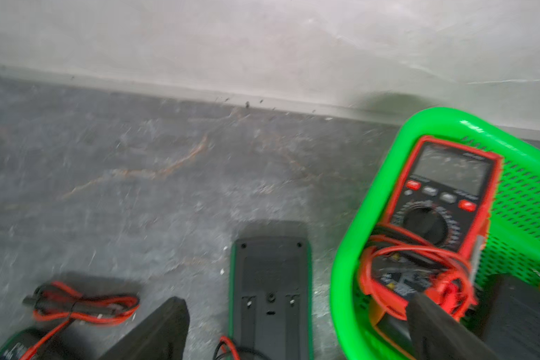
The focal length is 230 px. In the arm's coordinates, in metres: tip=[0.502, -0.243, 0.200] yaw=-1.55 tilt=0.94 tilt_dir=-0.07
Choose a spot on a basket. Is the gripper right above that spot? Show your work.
Basket: pixel (344, 268)
Where the gripper would land: (279, 307)
Error right in the picture ≈ 0.049 m
Error up in the picture ≈ 0.026 m
Picture right, in the arm's axes = (cos(yaw), sin(yaw)) = (cos(-1.55), sin(-1.55)) = (0.021, -1.000)
Picture up, in the arm's axes = (-sin(yaw), cos(yaw)) = (1.000, 0.021)
Move = error right · picture right + error up · picture up = 0.049 · (0.021, -1.000) + 0.026 · (1.000, 0.021) = (0.027, -0.048) m
Target = tip + move = (0.502, -0.243) + (0.027, -0.048) = (0.529, -0.291) m
Distance to move = √(0.027² + (-0.048)²) = 0.055 m
Lined up (within 0.02 m)? 0.055 ≥ 0.02, so no
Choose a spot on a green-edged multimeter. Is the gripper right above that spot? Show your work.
Green-edged multimeter: pixel (271, 298)
Where the gripper would land: (279, 307)
Error right in the picture ≈ -0.007 m
Error up in the picture ≈ 0.007 m
Picture right, in the arm's axes = (cos(yaw), sin(yaw)) = (cos(-1.55), sin(-1.55)) = (0.021, -1.000)
Picture up, in the arm's axes = (-sin(yaw), cos(yaw)) = (1.000, 0.021)
Move = error right · picture right + error up · picture up = -0.007 · (0.021, -1.000) + 0.007 · (1.000, 0.021) = (0.007, 0.007) m
Target = tip + move = (0.502, -0.243) + (0.007, 0.007) = (0.509, -0.236) m
Distance to move = √(0.007² + 0.007²) = 0.010 m
Lined up (within 0.02 m)? 0.010 < 0.02, so yes
